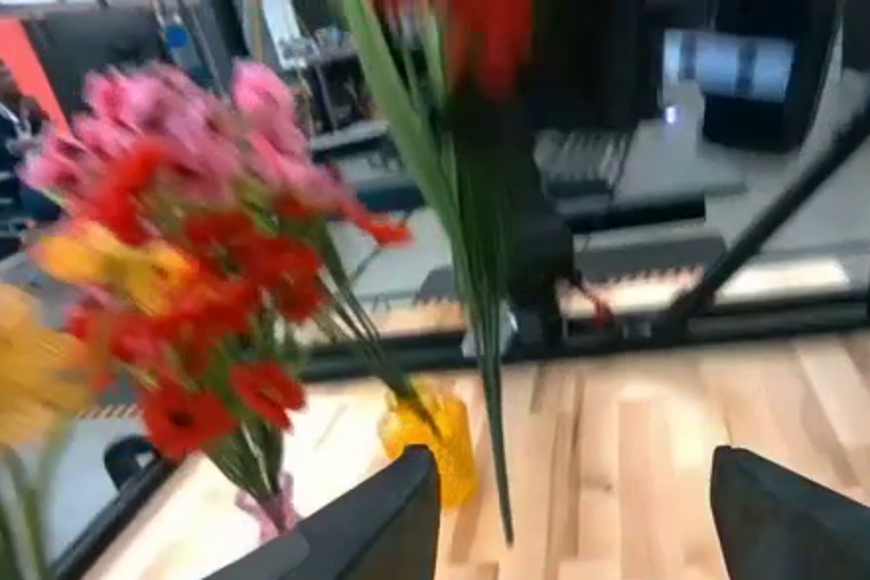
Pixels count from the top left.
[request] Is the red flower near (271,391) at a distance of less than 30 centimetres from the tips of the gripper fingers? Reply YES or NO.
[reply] YES.
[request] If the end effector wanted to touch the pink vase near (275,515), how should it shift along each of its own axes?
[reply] Left by 16.8 centimetres / down by 17.7 centimetres / forward by 25.2 centimetres.
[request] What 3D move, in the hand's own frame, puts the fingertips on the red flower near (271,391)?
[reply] Left by 12.1 centimetres / down by 5.4 centimetres / forward by 16.4 centimetres.
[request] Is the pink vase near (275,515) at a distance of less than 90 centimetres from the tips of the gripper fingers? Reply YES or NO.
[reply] YES.
